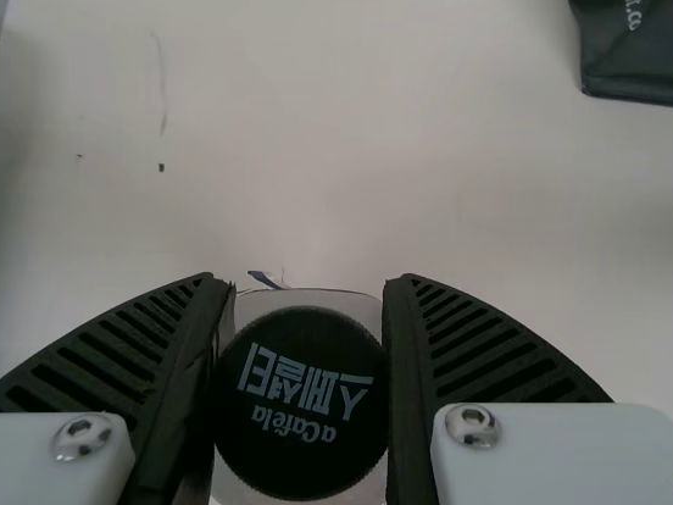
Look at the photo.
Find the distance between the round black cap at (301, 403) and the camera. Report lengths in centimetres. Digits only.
9.8
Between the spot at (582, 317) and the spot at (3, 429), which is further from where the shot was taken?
spot at (582, 317)
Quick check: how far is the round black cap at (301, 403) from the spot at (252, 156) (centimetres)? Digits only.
28.8
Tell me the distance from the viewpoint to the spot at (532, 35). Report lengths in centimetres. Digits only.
43.4
